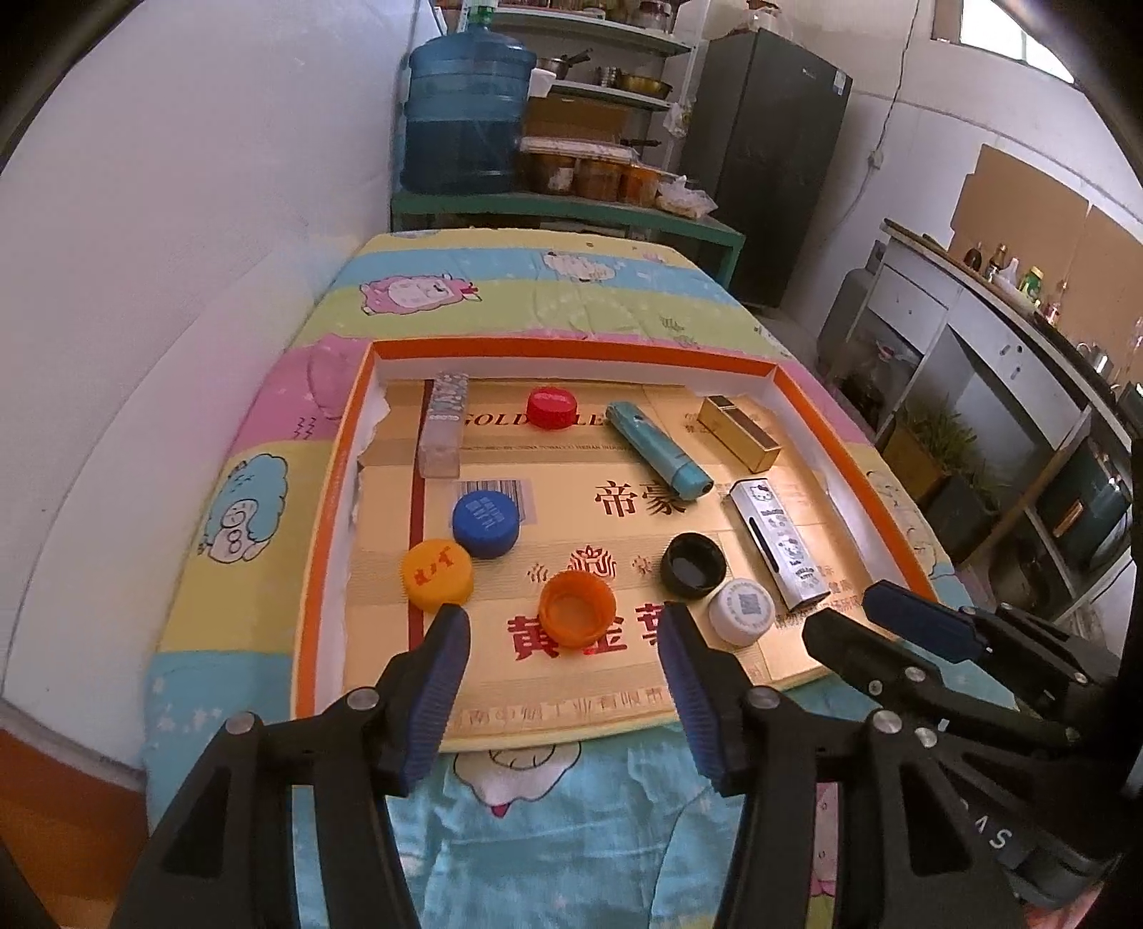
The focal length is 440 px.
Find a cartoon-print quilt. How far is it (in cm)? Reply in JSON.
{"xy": [605, 830], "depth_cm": 12.4}
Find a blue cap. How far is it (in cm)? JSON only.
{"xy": [486, 517], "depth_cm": 18.7}
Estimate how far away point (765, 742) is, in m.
0.065
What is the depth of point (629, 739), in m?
0.149
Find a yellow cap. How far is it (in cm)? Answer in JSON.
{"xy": [434, 569], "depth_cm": 16.9}
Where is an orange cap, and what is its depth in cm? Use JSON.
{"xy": [577, 601], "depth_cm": 17.6}
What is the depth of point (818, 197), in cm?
151.0
